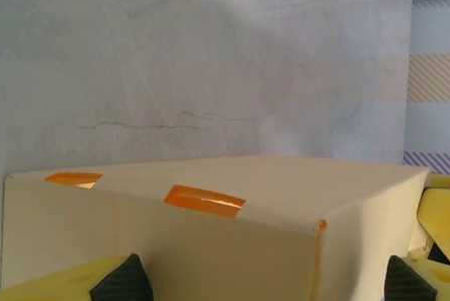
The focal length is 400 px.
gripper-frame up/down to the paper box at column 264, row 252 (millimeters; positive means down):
-18
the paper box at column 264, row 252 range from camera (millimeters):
76
